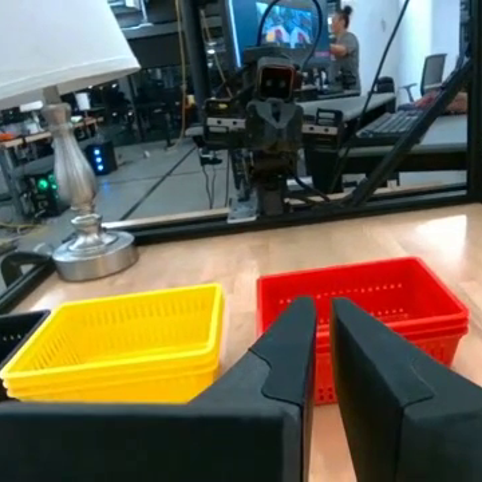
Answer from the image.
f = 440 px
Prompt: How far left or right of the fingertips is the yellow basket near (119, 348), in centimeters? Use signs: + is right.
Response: -16.2

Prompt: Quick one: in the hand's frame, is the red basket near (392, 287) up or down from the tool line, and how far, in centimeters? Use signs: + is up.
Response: -12.0

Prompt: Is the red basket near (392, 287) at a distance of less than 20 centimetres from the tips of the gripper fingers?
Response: No.

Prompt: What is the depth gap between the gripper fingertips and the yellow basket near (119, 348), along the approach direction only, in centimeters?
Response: 25.4

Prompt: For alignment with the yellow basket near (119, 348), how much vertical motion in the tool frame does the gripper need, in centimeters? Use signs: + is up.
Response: -17.7

